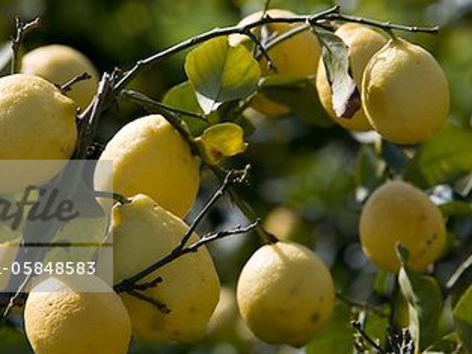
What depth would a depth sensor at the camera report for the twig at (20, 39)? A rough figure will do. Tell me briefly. Estimated at 4 ft.
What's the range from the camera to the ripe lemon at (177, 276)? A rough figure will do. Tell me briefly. Roughly 4 ft.
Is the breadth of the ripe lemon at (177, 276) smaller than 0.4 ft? yes
